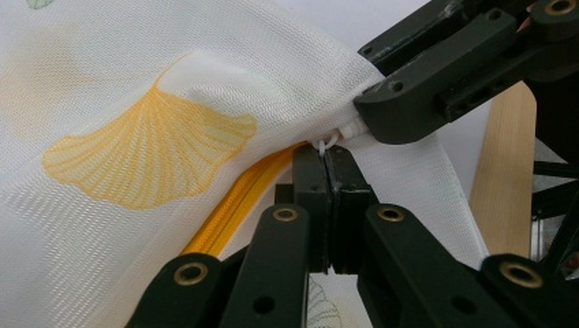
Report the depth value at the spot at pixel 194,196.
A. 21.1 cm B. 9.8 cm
B

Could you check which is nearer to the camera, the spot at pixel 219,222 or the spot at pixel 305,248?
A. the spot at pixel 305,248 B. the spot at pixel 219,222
A

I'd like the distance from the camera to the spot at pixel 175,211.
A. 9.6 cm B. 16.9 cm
A

